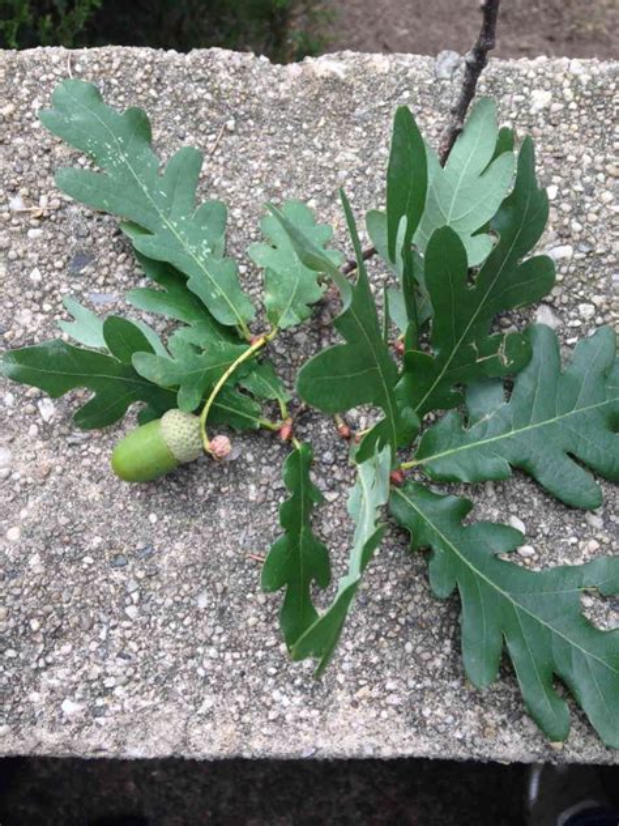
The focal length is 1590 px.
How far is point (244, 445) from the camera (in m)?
0.483
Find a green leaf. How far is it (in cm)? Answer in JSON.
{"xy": [479, 299], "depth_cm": 45.2}
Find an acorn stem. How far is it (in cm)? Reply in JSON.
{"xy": [226, 378], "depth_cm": 46.2}
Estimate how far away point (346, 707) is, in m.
0.467
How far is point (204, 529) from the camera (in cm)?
48.0
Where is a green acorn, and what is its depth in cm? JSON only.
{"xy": [158, 447], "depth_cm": 46.0}
